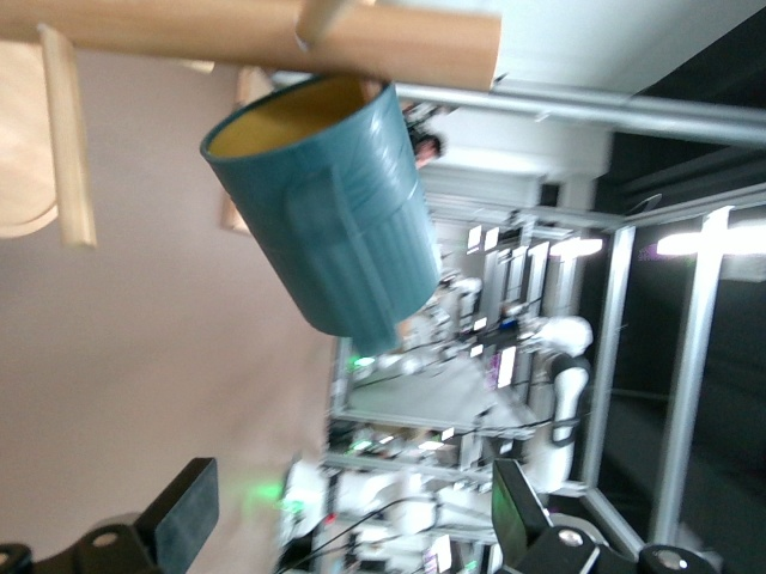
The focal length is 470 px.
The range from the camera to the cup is 0.169 meters.
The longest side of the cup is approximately 0.113 meters.
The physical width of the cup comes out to 0.071 meters.
